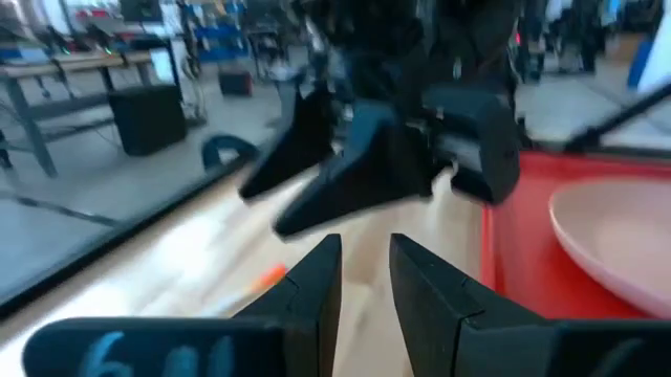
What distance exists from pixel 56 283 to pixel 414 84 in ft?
1.235

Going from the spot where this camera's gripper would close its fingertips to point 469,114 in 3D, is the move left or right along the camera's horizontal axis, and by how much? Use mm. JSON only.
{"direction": "right", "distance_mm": 40}

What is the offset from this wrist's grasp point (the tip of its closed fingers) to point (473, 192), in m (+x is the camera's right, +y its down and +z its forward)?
(0.052, -0.019, 0.045)

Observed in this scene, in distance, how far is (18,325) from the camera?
0.938 feet

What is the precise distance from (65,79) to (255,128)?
5.542 feet

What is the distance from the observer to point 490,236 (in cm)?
34.4

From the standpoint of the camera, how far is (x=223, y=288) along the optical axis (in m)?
0.319

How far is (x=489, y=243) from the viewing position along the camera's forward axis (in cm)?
33.3

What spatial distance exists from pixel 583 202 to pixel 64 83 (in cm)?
400.8

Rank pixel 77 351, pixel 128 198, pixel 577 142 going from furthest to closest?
pixel 128 198 > pixel 577 142 > pixel 77 351

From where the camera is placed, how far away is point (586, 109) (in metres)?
3.273

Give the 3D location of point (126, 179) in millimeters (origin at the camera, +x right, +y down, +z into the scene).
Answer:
(-1694, -100, 2700)

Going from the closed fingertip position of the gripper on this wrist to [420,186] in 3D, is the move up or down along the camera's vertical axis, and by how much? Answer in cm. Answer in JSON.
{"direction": "up", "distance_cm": 2.2}

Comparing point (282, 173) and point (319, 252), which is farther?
point (282, 173)

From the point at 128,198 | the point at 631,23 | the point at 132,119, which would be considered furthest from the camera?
the point at 132,119

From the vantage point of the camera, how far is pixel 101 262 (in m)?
0.359

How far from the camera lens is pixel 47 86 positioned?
9.635 feet

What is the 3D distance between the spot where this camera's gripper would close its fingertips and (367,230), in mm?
294

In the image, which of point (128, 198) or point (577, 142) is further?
point (128, 198)

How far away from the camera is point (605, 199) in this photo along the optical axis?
0.401m

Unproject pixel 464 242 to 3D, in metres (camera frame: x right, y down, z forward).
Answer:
(0.140, 0.055, 0.373)

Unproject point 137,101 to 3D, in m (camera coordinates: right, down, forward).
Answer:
(-1.786, -0.814, 3.008)

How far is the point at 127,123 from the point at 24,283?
3280 millimetres

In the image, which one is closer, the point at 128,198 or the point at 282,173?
the point at 282,173

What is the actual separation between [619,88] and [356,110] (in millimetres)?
5112

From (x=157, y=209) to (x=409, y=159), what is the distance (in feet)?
1.237

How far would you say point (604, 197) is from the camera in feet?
1.317
